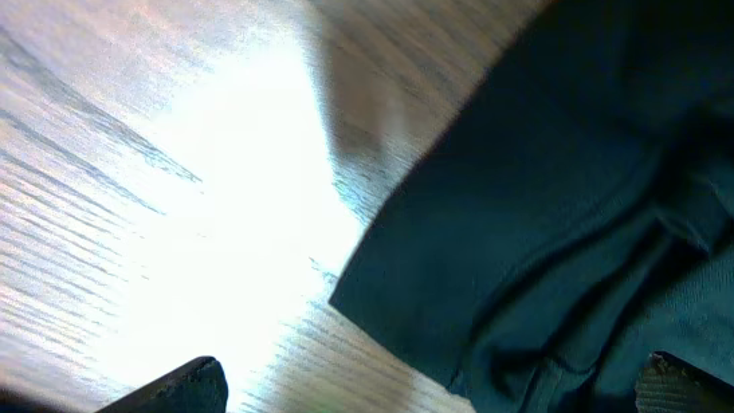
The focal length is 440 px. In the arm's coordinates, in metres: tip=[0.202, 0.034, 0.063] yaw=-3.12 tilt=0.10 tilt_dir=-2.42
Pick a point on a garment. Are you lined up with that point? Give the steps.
Garment: at (615, 224)
Spot straight below the gripper: (415, 243)
Gap right in the picture ~ 0.069 m
Gap up in the picture ~ 0.010 m
Picture right, in the arm's axes = (cos(yaw), sin(yaw)) = (cos(-3.12), sin(-3.12)) = (-1.000, -0.022)
Picture up, in the arm's axes = (-sin(yaw), cos(yaw)) = (0.022, -1.000)
Move = gap right * picture right + gap up * picture up = 0.069 * (-1.000, -0.022) + 0.010 * (0.022, -1.000) = (-0.069, -0.012) m
Goal = tip + move = (0.202, 0.034) + (-0.069, -0.012) = (0.133, 0.022) m
Length of the move = sqrt((-0.069)**2 + (-0.012)**2) = 0.070 m
Lined up (within 0.02 m)? 0.070 >= 0.02, so no
